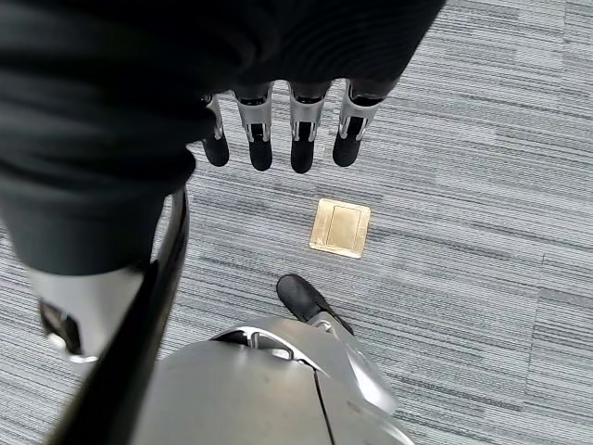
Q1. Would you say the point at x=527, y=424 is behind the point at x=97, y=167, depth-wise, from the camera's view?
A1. Yes

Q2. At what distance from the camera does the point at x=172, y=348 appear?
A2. 58.9 cm

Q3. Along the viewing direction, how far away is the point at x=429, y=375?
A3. 55.8 cm

